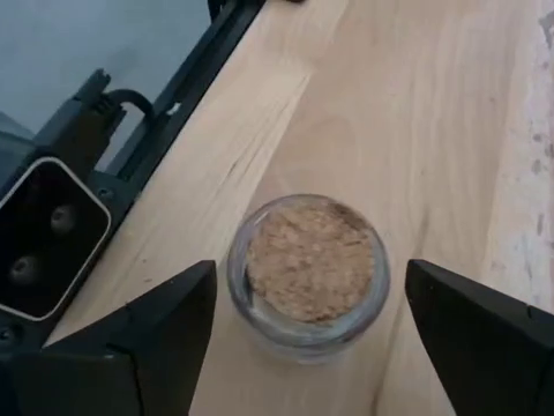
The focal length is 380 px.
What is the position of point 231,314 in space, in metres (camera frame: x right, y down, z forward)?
(-0.017, 0.039, 0.135)

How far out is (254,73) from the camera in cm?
19.2

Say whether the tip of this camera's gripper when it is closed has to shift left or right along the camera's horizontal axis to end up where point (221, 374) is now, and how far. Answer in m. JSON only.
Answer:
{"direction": "left", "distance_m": 0.028}

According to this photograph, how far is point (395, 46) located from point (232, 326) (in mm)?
166

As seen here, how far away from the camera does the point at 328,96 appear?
0.604 ft

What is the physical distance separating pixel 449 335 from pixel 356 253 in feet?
0.09

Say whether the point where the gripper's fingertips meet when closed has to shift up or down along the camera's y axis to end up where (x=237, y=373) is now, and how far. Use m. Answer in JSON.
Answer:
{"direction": "down", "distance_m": 0.037}

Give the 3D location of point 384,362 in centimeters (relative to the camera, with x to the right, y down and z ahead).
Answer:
(3.7, 5.3, 12.7)

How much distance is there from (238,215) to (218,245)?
0.01 m

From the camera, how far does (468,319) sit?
0.253 feet

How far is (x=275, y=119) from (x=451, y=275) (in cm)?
11.2

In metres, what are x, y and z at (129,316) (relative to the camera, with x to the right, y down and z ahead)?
(-0.028, 0.020, 0.069)

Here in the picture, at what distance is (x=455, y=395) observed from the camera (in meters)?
0.08

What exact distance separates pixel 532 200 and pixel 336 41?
124 millimetres

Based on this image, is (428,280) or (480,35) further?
(480,35)

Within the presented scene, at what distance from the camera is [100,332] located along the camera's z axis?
6.3 centimetres

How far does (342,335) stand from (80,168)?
0.10m

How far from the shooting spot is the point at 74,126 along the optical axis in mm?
123

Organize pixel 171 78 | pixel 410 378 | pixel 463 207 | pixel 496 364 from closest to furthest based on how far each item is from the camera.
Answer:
pixel 496 364
pixel 410 378
pixel 463 207
pixel 171 78

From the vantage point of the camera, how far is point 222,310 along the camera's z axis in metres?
0.14

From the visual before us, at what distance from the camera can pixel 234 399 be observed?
0.400 feet

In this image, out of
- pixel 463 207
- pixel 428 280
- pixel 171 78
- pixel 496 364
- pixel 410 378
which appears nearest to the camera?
pixel 496 364

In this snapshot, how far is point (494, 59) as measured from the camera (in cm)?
19.7

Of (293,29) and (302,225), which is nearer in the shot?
(302,225)

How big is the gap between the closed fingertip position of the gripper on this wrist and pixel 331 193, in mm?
57

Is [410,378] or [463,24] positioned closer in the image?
[410,378]

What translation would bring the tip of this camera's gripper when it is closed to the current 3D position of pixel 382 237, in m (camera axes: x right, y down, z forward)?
(0.033, -0.008, 0.040)
